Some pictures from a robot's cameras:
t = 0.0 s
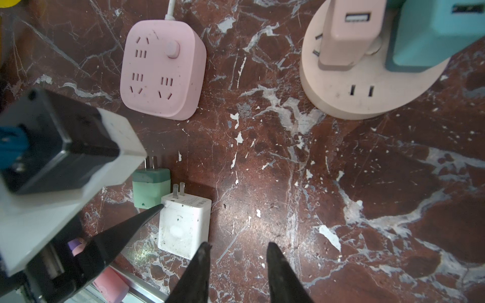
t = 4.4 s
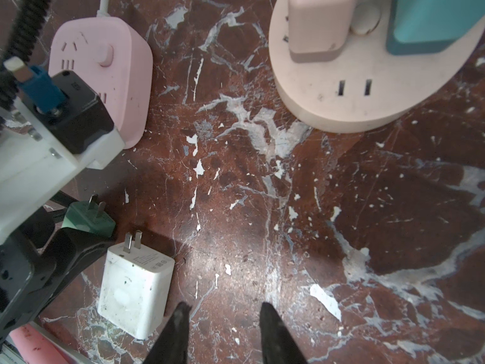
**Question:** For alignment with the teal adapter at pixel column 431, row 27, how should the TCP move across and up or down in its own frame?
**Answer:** 86 mm right and 104 mm up.

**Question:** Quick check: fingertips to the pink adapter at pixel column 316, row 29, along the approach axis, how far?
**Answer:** ~52 mm.

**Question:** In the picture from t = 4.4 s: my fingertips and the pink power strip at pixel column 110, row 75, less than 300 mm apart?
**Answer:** Yes.

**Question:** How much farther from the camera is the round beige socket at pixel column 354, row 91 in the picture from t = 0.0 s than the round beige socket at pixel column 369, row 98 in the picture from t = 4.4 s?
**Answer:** 23 mm.

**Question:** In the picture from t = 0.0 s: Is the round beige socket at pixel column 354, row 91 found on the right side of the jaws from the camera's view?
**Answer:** Yes.

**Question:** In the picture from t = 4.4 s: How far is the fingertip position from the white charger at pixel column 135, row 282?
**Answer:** ~104 mm.

